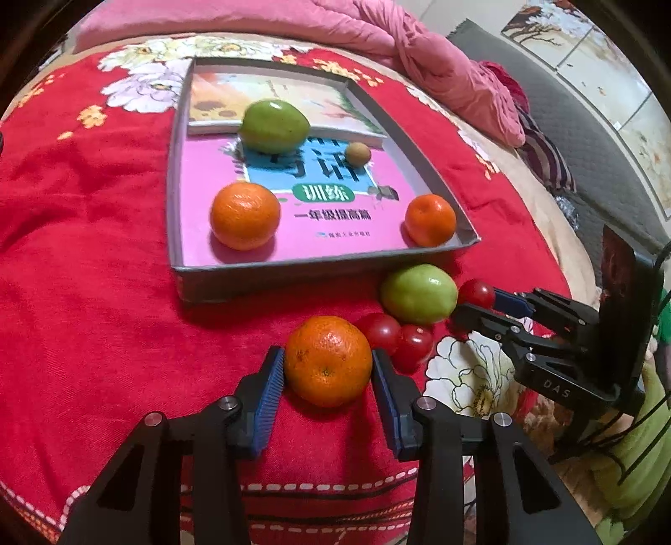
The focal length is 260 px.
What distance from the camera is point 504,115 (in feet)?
1.839

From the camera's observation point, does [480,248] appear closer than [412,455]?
No

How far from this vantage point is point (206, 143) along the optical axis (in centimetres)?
16.3

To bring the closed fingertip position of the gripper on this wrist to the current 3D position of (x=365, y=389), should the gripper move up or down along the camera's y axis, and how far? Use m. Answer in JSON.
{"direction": "down", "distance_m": 0.024}

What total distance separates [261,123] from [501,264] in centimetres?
27.8

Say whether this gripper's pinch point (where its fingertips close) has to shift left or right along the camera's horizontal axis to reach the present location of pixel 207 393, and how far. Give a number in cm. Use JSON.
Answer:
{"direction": "left", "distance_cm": 5.6}

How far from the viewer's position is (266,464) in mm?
99

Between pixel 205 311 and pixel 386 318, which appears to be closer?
pixel 205 311

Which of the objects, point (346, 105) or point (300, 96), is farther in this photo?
point (346, 105)

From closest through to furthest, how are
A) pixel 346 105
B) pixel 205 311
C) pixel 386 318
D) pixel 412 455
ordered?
pixel 412 455
pixel 205 311
pixel 386 318
pixel 346 105

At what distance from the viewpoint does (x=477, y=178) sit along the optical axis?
1.079 ft

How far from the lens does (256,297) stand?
0.134 m

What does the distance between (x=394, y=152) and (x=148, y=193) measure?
244 mm

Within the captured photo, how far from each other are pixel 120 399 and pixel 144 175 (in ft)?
0.465

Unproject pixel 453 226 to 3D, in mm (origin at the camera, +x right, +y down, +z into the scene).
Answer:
(94, -47, 180)

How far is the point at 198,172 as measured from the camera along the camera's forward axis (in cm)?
14.9

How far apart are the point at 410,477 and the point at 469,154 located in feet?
1.515

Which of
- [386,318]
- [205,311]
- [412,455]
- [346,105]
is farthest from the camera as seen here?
[346,105]

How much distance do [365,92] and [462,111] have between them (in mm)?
517

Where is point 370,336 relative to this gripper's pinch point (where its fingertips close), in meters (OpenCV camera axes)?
(0.022, -0.008, 0.007)

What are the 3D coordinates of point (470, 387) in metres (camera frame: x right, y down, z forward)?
(0.107, 0.077, 0.167)

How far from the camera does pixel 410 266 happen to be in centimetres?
15.9

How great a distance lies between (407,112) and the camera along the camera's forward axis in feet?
1.102

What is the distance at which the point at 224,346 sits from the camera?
0.116m

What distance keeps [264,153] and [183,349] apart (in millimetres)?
156

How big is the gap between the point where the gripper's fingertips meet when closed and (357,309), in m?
0.038

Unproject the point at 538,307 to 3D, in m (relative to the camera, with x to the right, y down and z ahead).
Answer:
(0.177, 0.018, 0.168)
